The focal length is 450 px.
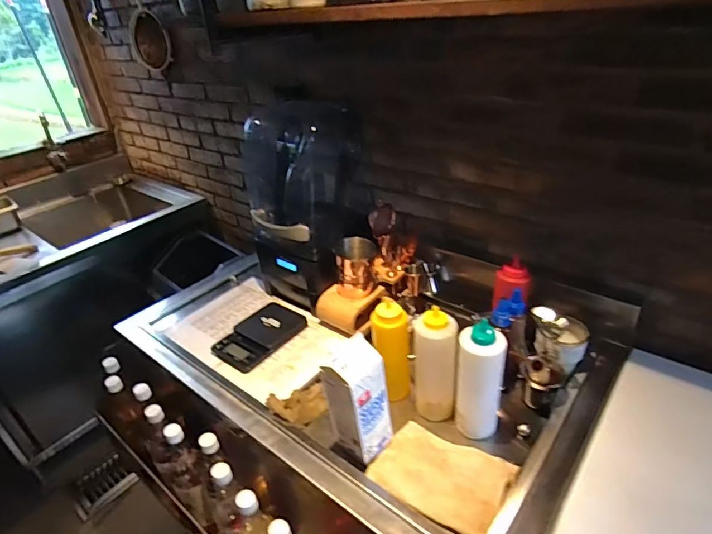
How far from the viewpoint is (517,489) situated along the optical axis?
677mm

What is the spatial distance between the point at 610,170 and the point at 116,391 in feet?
3.58

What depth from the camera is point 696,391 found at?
0.80 meters

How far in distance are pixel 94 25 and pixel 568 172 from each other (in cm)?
164.8

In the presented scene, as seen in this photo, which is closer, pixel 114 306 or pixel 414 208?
pixel 414 208

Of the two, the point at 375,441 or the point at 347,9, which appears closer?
the point at 347,9

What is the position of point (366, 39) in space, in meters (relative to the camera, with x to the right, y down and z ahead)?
(0.020, -0.447, 0.881)

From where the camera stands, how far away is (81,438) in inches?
65.51

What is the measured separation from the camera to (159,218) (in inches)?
68.03

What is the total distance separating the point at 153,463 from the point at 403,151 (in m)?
0.90

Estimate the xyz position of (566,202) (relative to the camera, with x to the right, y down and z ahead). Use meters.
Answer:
(0.419, -0.128, 0.894)

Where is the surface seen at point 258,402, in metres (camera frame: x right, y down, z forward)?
(-0.183, 0.255, 0.845)

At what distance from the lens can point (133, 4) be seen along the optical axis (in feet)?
4.67

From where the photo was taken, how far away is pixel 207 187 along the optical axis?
1714mm

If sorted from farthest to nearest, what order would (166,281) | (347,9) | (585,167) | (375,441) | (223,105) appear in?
(166,281)
(223,105)
(585,167)
(375,441)
(347,9)

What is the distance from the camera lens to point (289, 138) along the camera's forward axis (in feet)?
3.44

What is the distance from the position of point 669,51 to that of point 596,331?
58.1 centimetres

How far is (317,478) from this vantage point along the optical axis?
2.347 ft

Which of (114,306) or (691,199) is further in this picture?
(114,306)

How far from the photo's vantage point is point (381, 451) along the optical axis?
755 millimetres

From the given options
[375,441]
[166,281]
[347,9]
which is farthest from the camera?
[166,281]

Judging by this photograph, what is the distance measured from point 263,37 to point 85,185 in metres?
1.19

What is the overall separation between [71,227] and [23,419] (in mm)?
802
